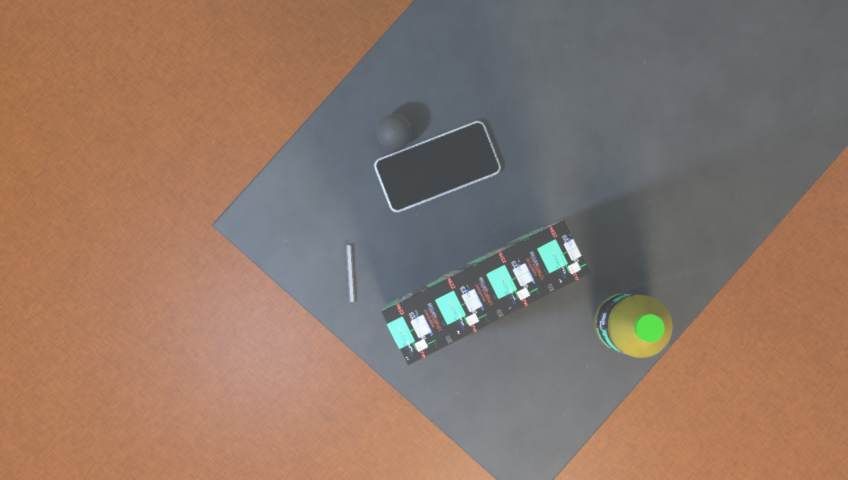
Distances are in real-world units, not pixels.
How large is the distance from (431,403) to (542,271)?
0.338 m

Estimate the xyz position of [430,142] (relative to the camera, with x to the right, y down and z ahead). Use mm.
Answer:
(8, -118, 1439)

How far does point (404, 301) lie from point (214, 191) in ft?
4.216

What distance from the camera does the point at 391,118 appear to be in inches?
55.50

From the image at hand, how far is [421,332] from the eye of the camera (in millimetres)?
1159

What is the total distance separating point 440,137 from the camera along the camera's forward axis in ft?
4.721

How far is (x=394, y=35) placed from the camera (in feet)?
4.758

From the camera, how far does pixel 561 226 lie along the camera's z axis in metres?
1.164

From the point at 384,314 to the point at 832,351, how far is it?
58.90 inches

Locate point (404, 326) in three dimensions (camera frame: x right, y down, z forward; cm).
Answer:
(-1.9, 8.4, 115.9)

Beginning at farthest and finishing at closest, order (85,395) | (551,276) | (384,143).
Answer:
1. (85,395)
2. (384,143)
3. (551,276)

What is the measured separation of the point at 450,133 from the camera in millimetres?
1439

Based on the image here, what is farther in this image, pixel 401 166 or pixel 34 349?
pixel 34 349

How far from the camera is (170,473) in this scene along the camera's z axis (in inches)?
92.67

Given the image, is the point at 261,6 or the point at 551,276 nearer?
the point at 551,276

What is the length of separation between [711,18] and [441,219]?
1.350ft

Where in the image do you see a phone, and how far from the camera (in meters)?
[437,166], 1.438 meters

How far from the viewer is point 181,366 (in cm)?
236.1
